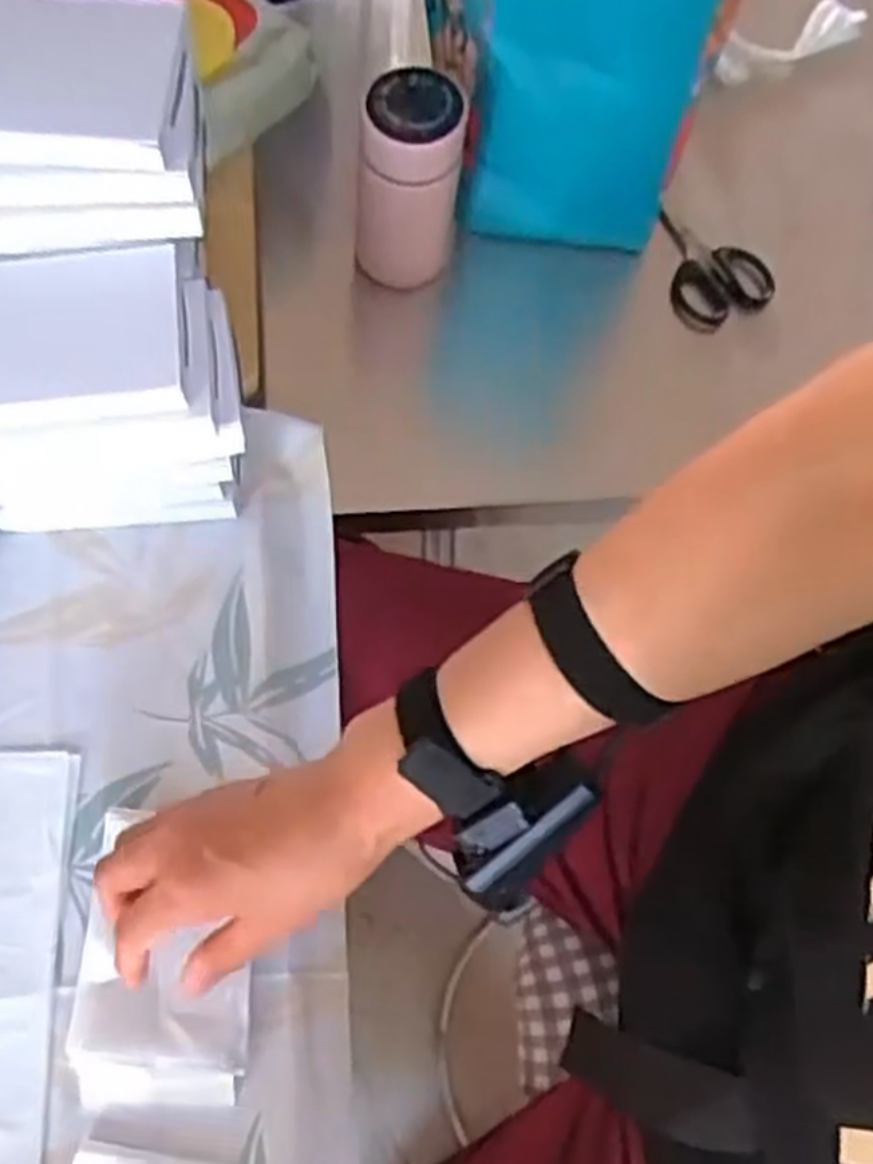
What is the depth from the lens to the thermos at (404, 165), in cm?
69.4
